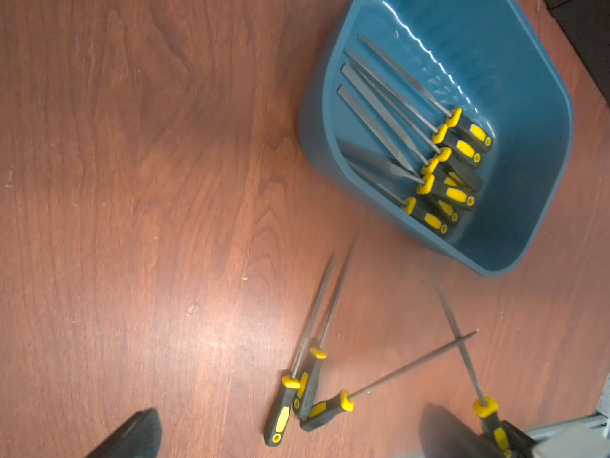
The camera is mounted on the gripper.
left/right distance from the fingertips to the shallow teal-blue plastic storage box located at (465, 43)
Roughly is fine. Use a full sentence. Relative to the jaws, the side-to-side position of the shallow teal-blue plastic storage box is 14cm to the right.
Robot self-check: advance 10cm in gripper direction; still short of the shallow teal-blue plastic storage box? yes
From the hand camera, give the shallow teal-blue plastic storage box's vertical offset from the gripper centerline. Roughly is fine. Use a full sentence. To line the gripper up with the shallow teal-blue plastic storage box in its own frame, it must move 13cm up.
